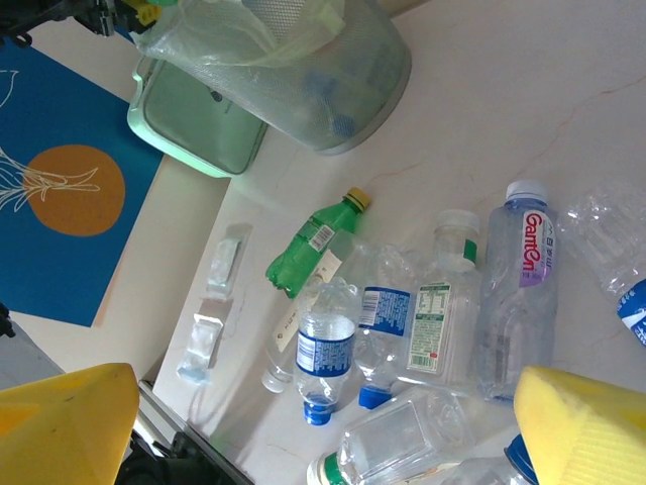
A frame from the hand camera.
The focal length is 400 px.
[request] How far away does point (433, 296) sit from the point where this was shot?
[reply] 33.3cm
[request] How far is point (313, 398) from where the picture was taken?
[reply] 40.1cm
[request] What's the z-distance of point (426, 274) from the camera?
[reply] 35.9cm
